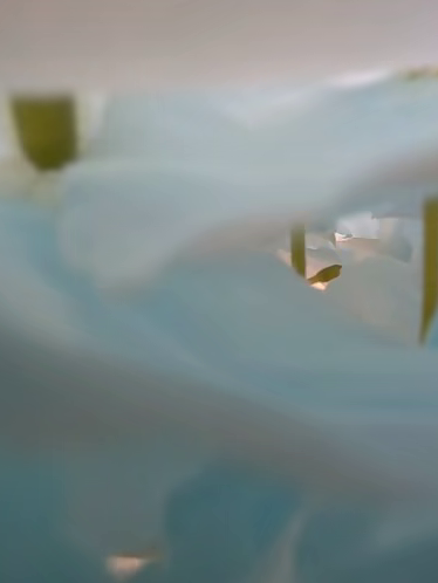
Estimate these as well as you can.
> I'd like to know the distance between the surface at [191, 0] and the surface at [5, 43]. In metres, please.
I get 0.156 m.
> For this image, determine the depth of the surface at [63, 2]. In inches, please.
Approximately 14.1 in.
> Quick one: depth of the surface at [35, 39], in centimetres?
35.8 cm or so.
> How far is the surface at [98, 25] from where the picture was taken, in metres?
Roughly 0.345 m.
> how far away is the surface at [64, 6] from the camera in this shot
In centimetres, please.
35.7 cm from the camera.
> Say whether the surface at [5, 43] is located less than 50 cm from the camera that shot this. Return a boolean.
true
